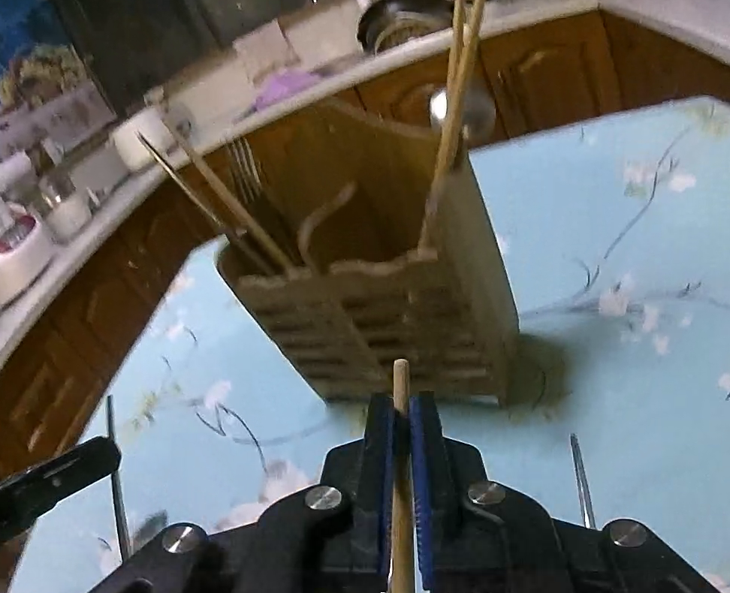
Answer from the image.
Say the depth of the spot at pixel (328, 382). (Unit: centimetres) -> 29.7
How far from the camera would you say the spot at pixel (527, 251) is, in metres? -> 0.339
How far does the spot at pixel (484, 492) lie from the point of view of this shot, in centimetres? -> 7.6
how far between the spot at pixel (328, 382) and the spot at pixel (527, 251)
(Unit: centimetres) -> 17.9
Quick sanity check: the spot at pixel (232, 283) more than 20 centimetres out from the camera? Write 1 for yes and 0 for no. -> 1
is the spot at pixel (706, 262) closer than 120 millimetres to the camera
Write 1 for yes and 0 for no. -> 0
